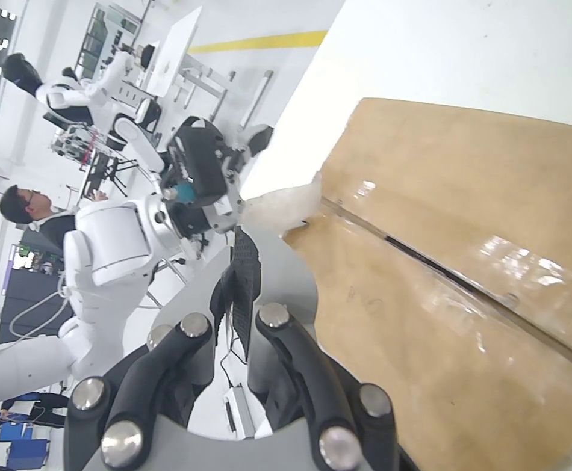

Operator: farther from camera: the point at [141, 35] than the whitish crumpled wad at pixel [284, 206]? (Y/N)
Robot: Y
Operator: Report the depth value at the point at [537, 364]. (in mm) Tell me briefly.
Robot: The camera is 174 mm from the point at [537, 364].
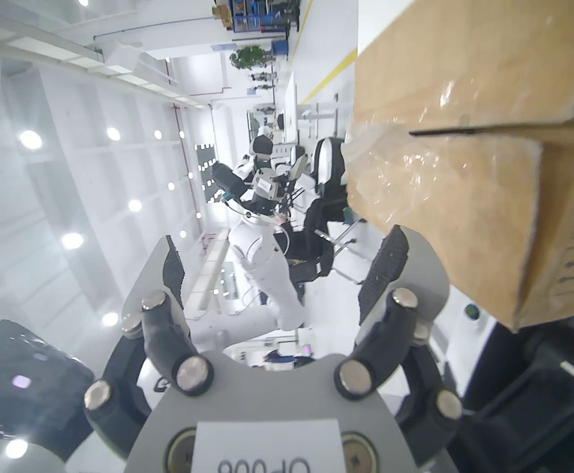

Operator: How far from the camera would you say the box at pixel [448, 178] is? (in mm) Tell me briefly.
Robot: Roughly 162 mm from the viewpoint.
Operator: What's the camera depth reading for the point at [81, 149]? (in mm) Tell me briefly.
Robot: The camera is 3737 mm from the point at [81, 149].
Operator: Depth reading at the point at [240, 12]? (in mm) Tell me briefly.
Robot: Its depth is about 4528 mm.
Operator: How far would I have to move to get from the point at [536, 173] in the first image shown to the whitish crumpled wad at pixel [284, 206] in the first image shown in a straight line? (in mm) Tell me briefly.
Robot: They're about 219 mm apart.
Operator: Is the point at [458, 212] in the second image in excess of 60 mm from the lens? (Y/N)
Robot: Y
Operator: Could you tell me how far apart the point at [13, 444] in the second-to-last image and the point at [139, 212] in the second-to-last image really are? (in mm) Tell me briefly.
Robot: Roughly 5682 mm in a straight line.
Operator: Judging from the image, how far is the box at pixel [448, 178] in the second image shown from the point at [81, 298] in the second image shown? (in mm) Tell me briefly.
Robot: Around 4846 mm.
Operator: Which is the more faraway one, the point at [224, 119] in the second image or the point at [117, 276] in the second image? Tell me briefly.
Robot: The point at [224, 119] in the second image sits farther back.
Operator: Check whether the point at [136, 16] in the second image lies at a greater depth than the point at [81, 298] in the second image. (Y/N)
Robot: Y
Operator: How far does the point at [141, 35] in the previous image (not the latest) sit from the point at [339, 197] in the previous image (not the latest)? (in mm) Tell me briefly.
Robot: About 7262 mm.
